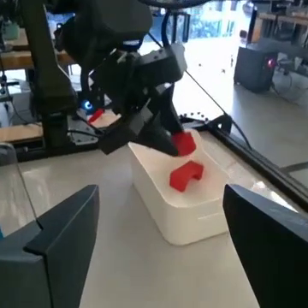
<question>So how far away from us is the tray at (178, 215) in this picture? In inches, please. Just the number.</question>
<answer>14.2</answer>
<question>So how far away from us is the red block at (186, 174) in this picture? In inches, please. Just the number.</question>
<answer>19.6</answer>
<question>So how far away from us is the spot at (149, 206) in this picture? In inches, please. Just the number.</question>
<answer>17.3</answer>
